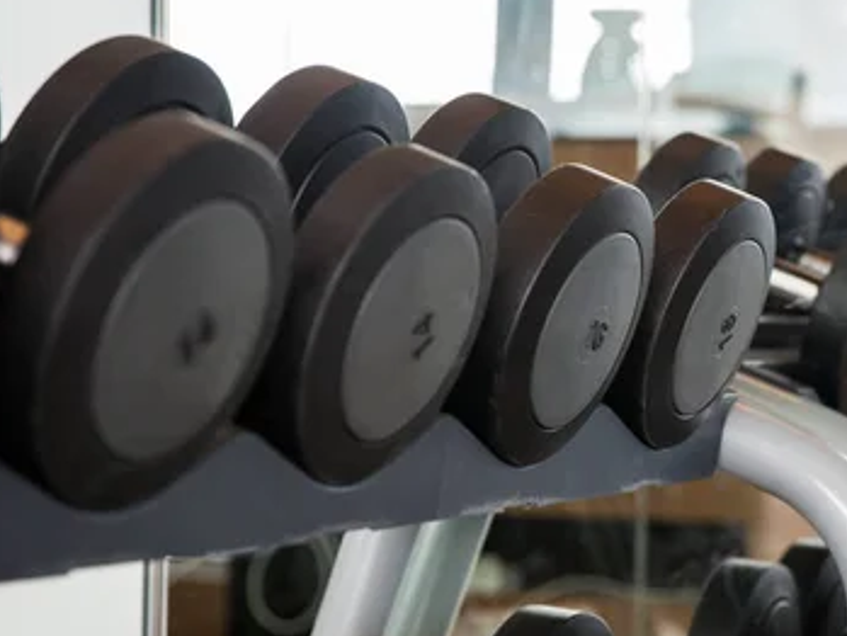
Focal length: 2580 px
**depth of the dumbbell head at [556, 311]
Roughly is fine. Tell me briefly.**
1.3 meters or so.

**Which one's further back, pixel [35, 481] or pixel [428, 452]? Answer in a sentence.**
Pixel [428, 452] is farther.

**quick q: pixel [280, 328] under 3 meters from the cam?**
Yes.

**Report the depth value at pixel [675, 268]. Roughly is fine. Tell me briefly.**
Around 1.5 meters.

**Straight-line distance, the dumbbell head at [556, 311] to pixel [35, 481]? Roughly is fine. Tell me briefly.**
Close to 0.3 meters.

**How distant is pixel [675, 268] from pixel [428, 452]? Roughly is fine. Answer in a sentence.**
It comes to 0.2 meters.

